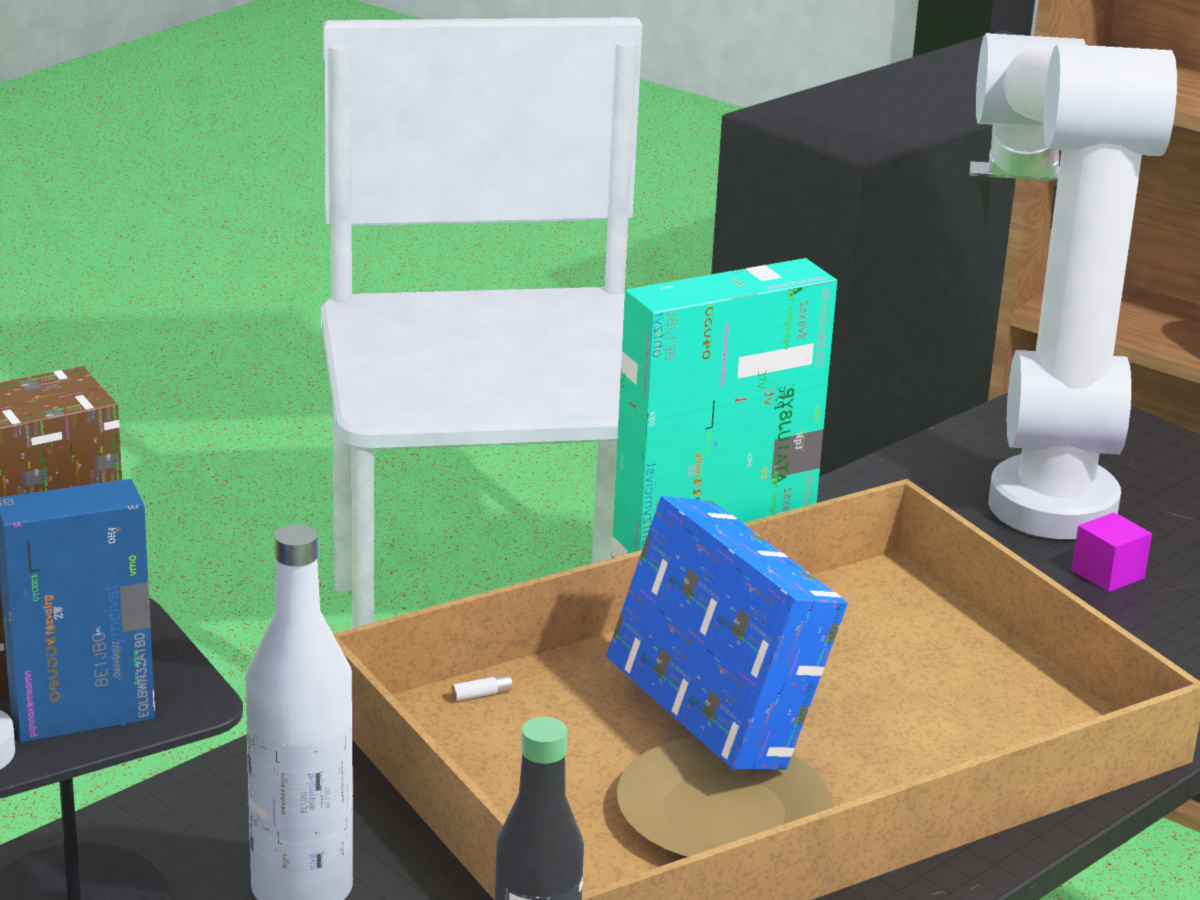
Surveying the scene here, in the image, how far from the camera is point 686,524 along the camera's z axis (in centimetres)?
203.6

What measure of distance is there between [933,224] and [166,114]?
2.09 metres

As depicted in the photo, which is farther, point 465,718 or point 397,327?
point 397,327

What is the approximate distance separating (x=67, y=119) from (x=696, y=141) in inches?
52.82

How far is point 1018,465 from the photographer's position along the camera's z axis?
2.45m

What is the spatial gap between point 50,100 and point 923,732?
375.2cm

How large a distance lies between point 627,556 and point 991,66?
29.80 inches

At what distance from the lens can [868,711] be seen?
2106mm

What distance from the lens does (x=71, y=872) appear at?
1.81 metres

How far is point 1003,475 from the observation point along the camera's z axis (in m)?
2.43

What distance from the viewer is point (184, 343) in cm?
433.3

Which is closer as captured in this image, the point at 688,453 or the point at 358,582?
the point at 688,453

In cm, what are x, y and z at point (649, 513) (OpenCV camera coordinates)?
(4.4, 5.6, 220.3)

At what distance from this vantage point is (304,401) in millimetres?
4152

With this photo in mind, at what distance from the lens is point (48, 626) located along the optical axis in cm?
164.9

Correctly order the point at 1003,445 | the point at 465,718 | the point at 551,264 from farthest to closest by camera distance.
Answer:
1. the point at 551,264
2. the point at 1003,445
3. the point at 465,718

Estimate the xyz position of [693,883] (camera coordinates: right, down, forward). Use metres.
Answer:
(0.068, 0.314, 1.801)
